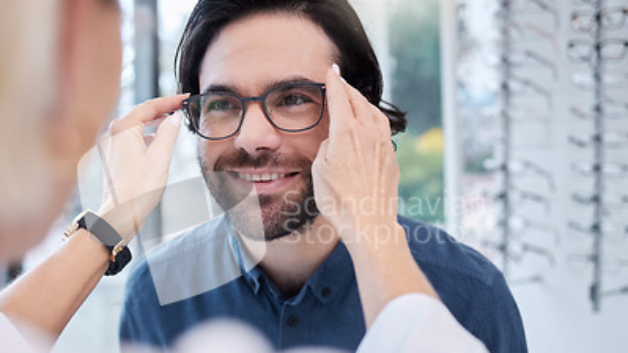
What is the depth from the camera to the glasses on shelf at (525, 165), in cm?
328.3
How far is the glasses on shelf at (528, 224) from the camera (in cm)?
330.1
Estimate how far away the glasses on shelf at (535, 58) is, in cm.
329.1
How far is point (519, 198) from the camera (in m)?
3.29
